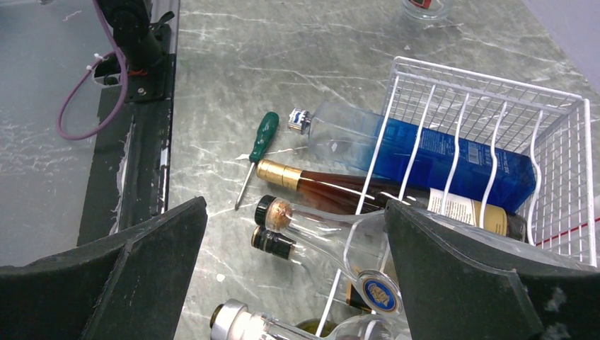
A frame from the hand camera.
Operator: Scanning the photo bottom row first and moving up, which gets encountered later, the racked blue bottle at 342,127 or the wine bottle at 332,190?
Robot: The racked blue bottle.
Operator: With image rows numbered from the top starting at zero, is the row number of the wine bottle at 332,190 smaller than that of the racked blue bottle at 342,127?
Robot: No.
